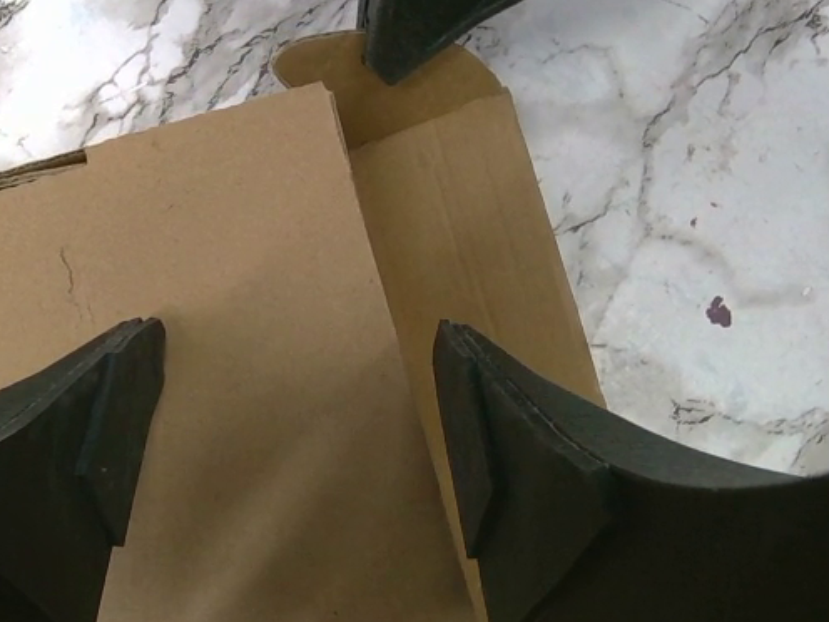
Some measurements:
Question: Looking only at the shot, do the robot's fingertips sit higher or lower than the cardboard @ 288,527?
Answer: higher

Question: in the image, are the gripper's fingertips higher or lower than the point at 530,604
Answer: higher

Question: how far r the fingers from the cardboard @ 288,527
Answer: 1.7 in

